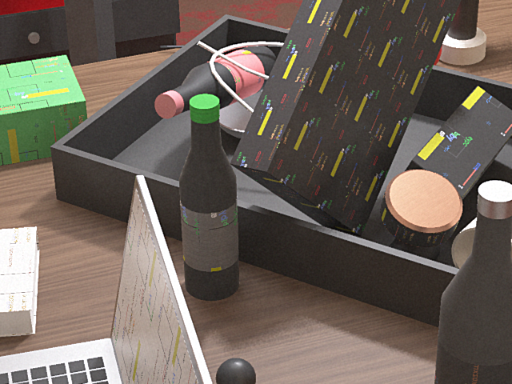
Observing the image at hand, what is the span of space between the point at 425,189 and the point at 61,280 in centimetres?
41.3

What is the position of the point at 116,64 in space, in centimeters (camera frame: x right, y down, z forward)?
(-19.9, -18.2, 188.1)

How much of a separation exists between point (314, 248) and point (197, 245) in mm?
129

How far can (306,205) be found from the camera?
1451mm

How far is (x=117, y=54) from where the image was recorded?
3.37 metres

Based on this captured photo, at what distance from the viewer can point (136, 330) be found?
4.071 feet

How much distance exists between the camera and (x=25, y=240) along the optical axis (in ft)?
4.82

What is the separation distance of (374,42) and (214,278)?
31.4 cm

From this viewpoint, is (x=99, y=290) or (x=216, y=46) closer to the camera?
(x=99, y=290)

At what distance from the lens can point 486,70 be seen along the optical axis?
185.0cm

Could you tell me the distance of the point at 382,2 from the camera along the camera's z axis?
145.2cm

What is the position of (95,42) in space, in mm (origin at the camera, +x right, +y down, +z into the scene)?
(-325, -304, 2672)

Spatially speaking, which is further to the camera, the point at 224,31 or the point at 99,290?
the point at 224,31

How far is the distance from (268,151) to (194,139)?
89 mm

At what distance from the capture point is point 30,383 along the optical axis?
51.30 inches

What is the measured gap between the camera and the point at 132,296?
4.138 feet

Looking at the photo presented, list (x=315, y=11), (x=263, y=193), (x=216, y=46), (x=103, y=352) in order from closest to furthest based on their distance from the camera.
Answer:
(x=103, y=352) → (x=315, y=11) → (x=263, y=193) → (x=216, y=46)
